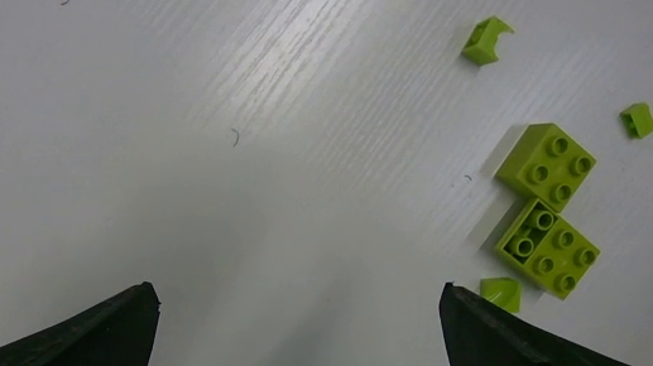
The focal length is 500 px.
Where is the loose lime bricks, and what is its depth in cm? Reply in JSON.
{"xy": [548, 162], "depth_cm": 23.6}
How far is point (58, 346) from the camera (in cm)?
9.6
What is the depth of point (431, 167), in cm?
24.4
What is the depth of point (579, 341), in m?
0.277
